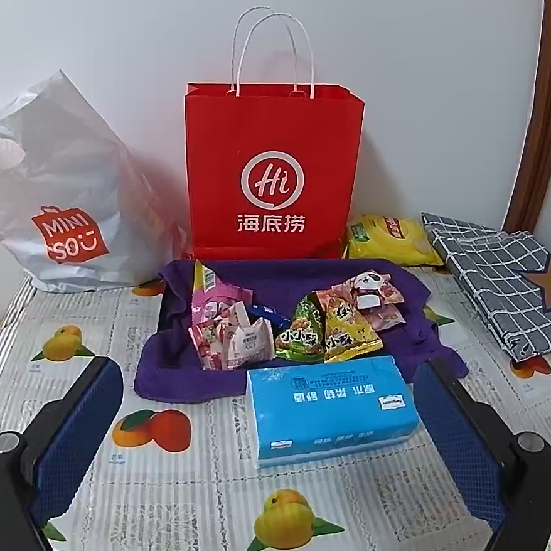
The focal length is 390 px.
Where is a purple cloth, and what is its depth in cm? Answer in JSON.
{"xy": [172, 375], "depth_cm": 37.5}
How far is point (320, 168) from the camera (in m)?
0.501
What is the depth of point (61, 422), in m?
0.074
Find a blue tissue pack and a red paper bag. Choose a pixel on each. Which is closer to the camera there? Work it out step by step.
Blue tissue pack: pixel (318, 410), depth ~ 32.2 cm
Red paper bag: pixel (273, 152), depth ~ 48.5 cm
Compare the depths: 32.2 < 48.5
Closer: blue tissue pack
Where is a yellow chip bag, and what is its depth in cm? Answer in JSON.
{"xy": [374, 236], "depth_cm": 61.1}
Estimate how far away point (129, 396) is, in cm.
38.5
